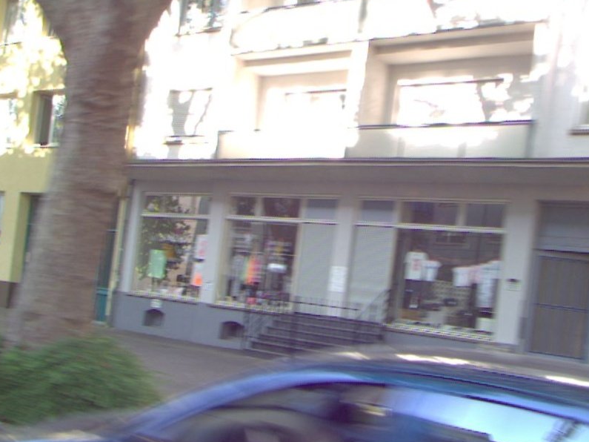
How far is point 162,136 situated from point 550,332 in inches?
505

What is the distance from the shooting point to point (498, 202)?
16.1 m

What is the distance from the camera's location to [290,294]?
19.4 metres

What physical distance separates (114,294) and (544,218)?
13.0 metres

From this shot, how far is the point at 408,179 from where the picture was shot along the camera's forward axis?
55.3 ft

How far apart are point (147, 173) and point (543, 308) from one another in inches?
455

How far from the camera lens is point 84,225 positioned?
8089 millimetres

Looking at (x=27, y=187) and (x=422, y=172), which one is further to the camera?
(x=27, y=187)

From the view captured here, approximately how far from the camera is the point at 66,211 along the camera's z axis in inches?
316

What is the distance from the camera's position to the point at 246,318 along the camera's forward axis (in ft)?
57.5

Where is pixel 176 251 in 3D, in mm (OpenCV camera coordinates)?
(-3525, 901, 22099)

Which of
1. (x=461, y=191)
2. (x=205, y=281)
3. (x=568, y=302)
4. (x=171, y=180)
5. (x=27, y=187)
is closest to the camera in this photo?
(x=568, y=302)

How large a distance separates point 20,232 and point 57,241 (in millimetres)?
19289

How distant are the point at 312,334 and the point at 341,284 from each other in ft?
4.77

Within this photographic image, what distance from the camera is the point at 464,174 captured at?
15.7 metres

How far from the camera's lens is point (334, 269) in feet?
59.3

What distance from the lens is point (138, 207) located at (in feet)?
74.5

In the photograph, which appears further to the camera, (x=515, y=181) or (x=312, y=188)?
(x=312, y=188)

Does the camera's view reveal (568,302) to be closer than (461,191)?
Yes

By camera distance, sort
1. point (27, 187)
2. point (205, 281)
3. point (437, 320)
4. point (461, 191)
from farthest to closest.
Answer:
point (27, 187)
point (205, 281)
point (437, 320)
point (461, 191)

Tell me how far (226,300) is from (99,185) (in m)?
12.7

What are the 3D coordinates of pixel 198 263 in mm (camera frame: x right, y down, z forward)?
(-2752, 1197, 21084)

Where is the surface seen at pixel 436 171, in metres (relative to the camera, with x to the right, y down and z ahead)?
(3.05, -1.00, 15.81)
